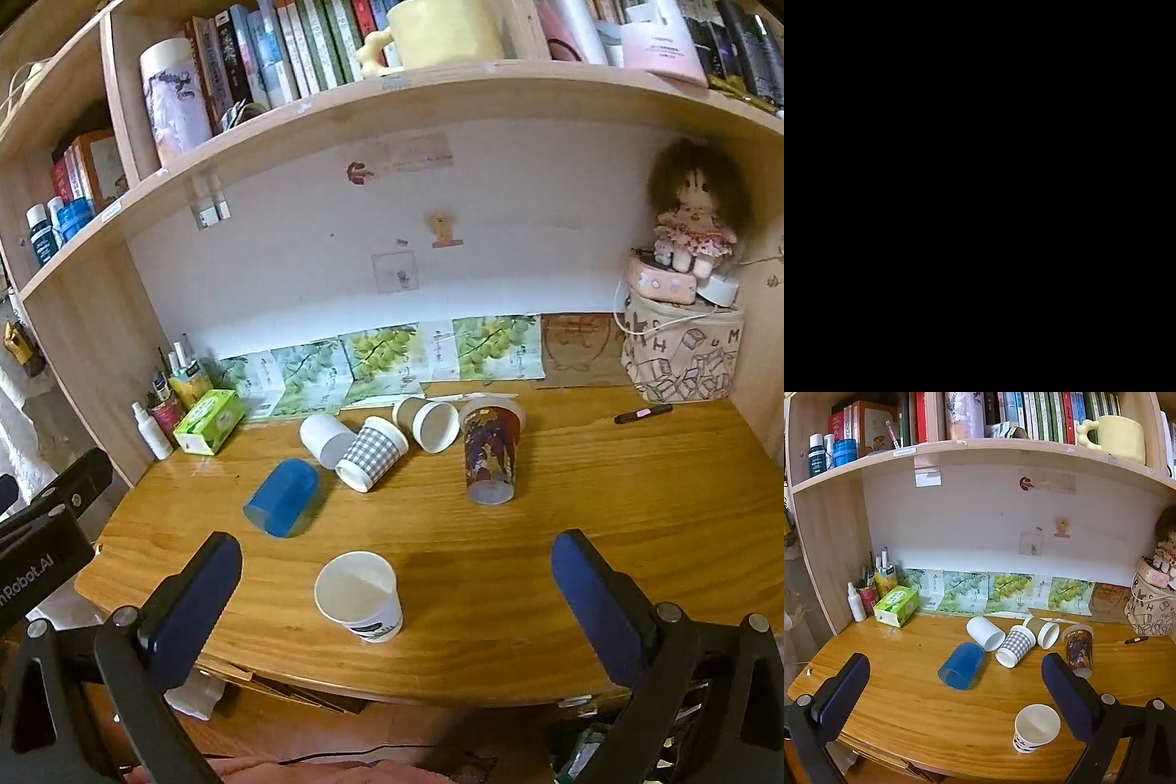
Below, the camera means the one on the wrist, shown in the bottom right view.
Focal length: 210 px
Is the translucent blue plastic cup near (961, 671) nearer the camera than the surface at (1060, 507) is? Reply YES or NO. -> YES.
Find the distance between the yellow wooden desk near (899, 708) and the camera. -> Approximately 347 mm.
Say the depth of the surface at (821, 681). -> Approximately 370 mm.
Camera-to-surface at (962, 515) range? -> Approximately 598 mm.
